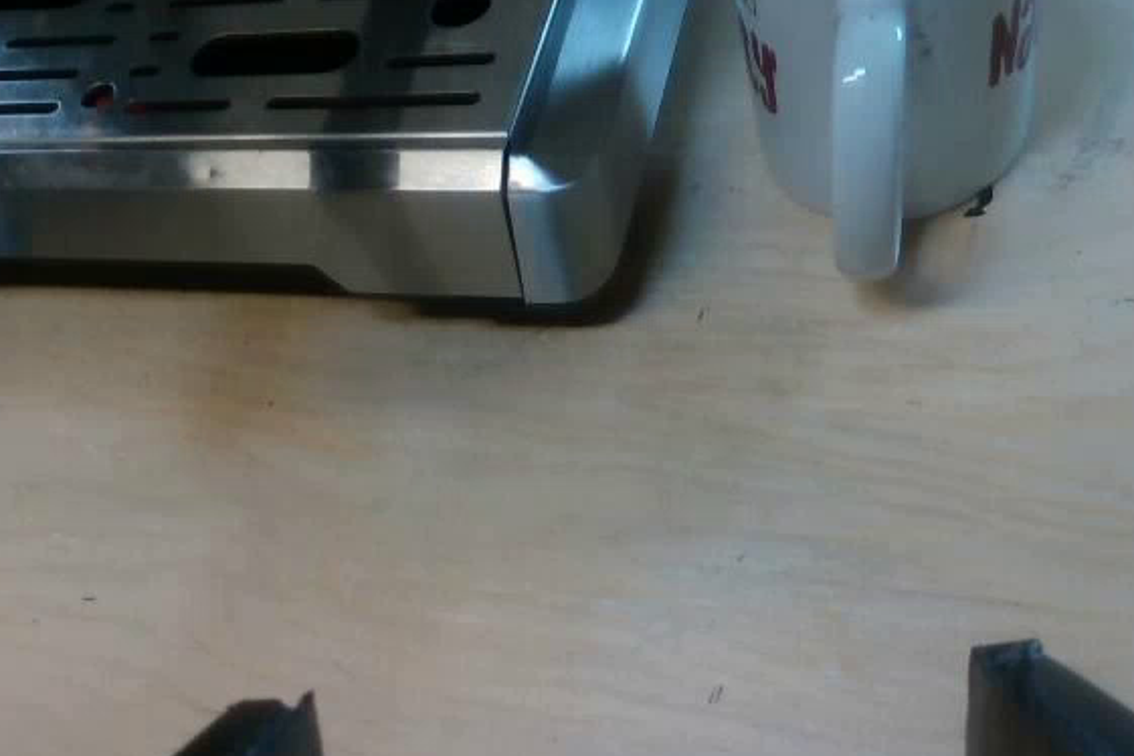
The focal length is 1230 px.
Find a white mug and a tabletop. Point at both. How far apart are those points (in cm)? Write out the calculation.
White mug: pixel (942, 98), depth ~ 32.2 cm
Tabletop: pixel (662, 524), depth ~ 32.7 cm
Difference in the image plane ~ 13.3 cm
Depth difference = 32.7 - 32.2 = 0.5 cm
Distance = sqrt(difference in the image plane**2 + depth difference**2) = sqrt(13.3**2 + 0.5**2) = 13.3 cm
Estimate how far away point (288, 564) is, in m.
0.345
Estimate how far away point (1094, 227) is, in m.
0.348
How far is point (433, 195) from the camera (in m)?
0.336
